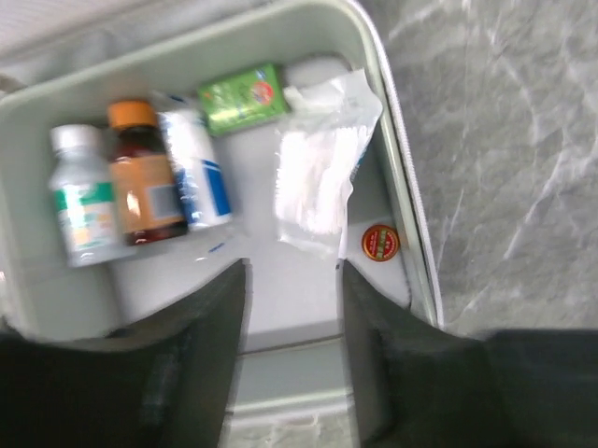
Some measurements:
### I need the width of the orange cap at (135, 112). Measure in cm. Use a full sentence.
The true width of the orange cap at (135, 112) is 1.8 cm.

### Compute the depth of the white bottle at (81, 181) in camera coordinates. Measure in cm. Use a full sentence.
The distance between the lens and the white bottle at (81, 181) is 25.2 cm.

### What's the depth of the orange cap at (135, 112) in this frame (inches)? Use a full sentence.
The camera sees the orange cap at (135, 112) at a depth of 10.0 in.

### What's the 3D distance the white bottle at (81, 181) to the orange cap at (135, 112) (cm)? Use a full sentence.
As the crow flies, the white bottle at (81, 181) to the orange cap at (135, 112) is 6.1 cm.

